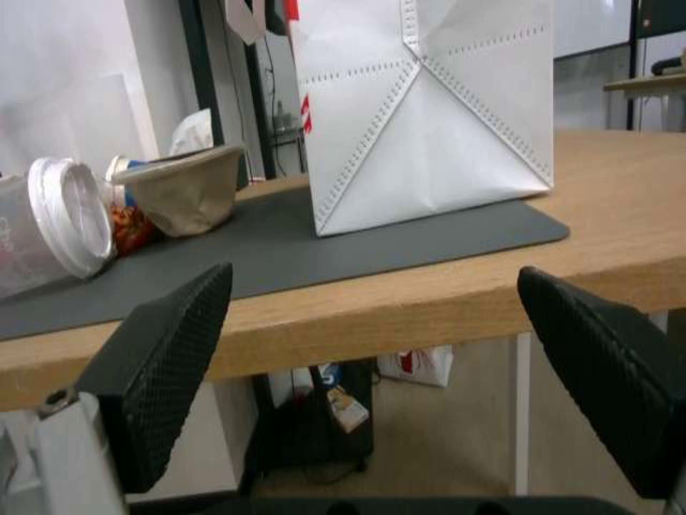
Relative to the camera, is the point at 211,486 farther off than the point at 527,54?
Answer: yep
Say whether the point at 381,478 is located less than 200 cm from the camera that shot this.
Answer: yep
More than 30 cm between the camera and the point at 194,133?
Answer: yep
How much distance separates the camera from the point at 40,141, in centimeters? Leave out the unit.
Answer: 86
How much larger is the depth of the point at 209,478 than that of the point at 62,232, in centimeters? Leave out the unit.
Answer: 77
